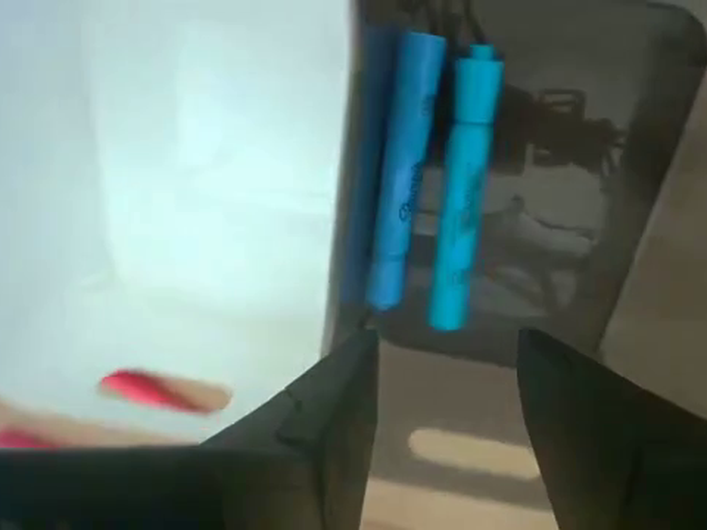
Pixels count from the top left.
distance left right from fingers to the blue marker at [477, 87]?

1.7 cm right

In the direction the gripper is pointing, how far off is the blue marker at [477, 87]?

approx. 10.3 cm

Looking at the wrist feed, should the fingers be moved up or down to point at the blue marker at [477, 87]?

up

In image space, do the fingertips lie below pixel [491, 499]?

no

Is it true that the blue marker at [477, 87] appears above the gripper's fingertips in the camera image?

yes

